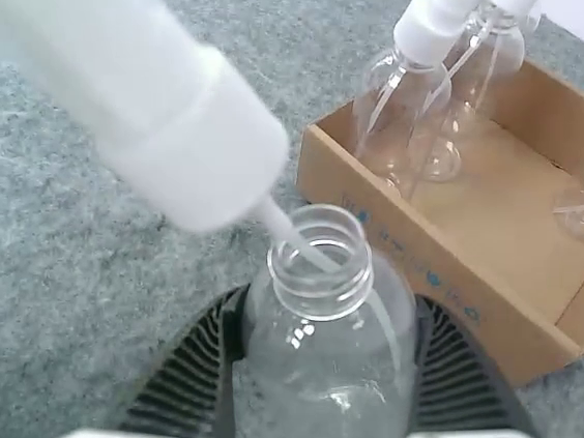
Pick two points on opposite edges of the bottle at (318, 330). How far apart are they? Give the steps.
True size ~ 4.0 cm
Edges: (243, 330), (414, 330)
Size in pixels = 414 - 243 = 171 px
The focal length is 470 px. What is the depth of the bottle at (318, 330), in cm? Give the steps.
Depth = focal length * true size / size in pixels = 470 * 4.0 / 171 = 11.0 cm
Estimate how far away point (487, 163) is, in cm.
31.1
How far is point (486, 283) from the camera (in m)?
0.19
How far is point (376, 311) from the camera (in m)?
0.10
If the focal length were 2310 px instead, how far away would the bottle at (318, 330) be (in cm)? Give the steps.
Depth = focal length * true size / size in pixels = 2310 * 4.0 / 171 = 54.0 cm
